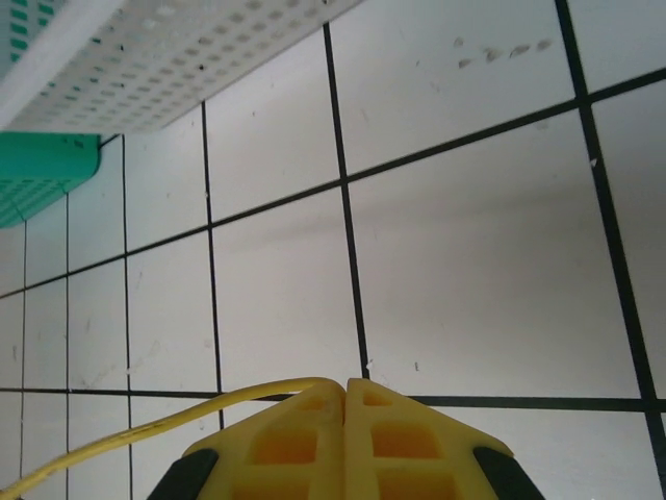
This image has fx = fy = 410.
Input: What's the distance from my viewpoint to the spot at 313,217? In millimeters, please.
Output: The depth is 204 millimeters.
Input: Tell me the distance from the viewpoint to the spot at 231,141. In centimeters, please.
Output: 24.5 centimeters or so.
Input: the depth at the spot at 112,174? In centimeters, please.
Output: Maybe 32.8 centimeters.
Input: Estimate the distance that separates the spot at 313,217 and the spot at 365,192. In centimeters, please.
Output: It comes to 3.1 centimeters.
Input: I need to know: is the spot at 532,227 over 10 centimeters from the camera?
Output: Yep.
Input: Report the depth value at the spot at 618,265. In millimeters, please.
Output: The camera is 130 millimeters from the spot at 618,265.
